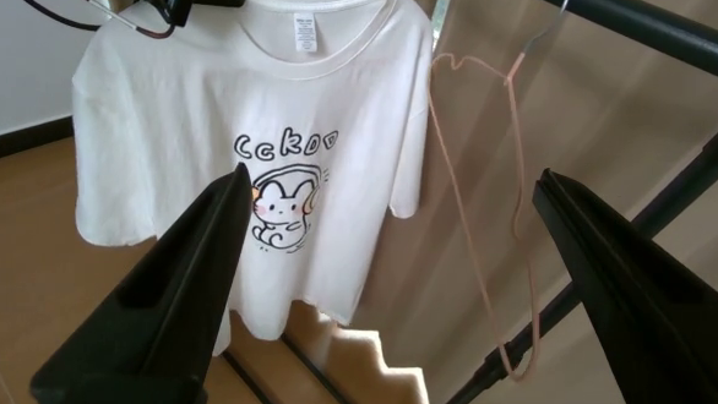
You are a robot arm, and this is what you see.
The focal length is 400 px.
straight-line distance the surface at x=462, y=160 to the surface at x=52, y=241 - 1.43 m
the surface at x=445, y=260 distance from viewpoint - 0.88 m
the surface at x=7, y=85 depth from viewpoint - 1.47 m
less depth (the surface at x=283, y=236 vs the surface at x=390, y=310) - the surface at x=283, y=236
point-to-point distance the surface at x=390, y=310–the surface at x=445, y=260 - 0.41 m
